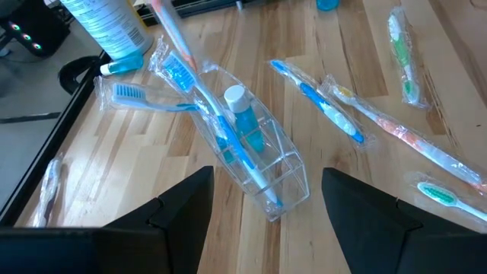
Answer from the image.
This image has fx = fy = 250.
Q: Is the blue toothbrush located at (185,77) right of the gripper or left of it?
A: left
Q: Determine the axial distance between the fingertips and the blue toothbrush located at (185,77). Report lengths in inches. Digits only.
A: 4.3
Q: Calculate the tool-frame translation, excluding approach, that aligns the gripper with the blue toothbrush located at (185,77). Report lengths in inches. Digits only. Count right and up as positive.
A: [-2.3, 1.4]
